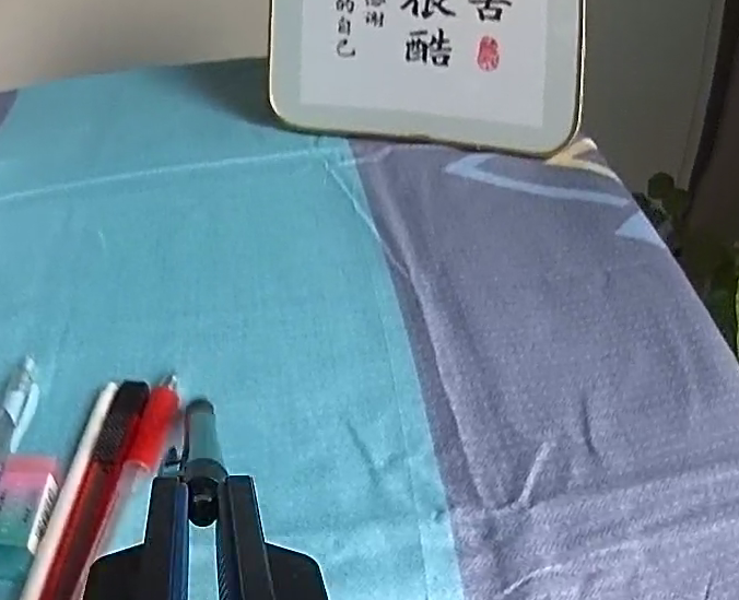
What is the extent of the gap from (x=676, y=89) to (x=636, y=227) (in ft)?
1.934

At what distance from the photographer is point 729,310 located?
49.8 centimetres

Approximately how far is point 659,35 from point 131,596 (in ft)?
2.854

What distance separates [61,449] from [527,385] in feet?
0.594

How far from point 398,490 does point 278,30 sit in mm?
294

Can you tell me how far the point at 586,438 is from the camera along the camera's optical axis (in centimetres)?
24.2

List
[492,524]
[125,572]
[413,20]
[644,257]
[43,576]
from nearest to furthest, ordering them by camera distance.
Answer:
[125,572]
[43,576]
[492,524]
[644,257]
[413,20]

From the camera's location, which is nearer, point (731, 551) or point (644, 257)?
point (731, 551)

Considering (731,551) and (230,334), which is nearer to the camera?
(731,551)

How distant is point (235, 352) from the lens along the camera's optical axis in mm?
271

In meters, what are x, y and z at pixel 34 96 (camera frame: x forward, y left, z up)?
(0.479, 0.263, 0.169)

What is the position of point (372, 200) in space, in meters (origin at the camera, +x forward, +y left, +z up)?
(0.353, -0.002, 0.052)

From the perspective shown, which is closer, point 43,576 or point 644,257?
point 43,576

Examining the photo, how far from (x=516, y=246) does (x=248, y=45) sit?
500 millimetres

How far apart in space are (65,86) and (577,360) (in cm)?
44.0

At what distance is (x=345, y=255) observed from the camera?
319 millimetres

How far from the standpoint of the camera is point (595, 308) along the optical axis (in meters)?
0.296

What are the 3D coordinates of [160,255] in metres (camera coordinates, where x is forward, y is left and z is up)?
(0.319, 0.102, 0.022)

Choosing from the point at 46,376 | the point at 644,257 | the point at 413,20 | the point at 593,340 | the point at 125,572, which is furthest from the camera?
the point at 413,20

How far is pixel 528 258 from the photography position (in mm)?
321

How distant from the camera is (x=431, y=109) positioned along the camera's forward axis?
392 millimetres

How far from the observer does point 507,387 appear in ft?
0.853

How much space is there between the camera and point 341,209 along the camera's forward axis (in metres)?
0.348
